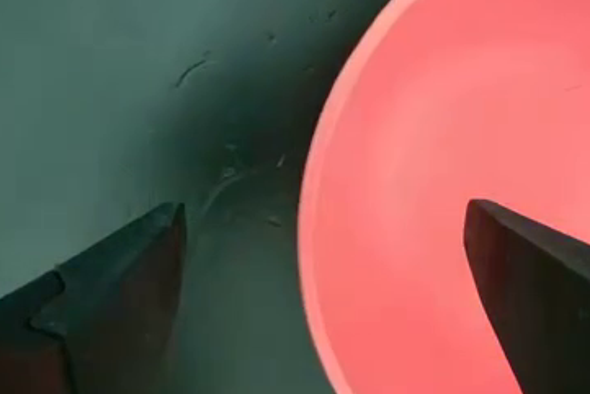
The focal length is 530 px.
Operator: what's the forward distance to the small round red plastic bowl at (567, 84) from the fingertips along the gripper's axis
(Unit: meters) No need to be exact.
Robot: 0.08 meters.
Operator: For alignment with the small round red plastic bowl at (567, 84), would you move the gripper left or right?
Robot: Right.
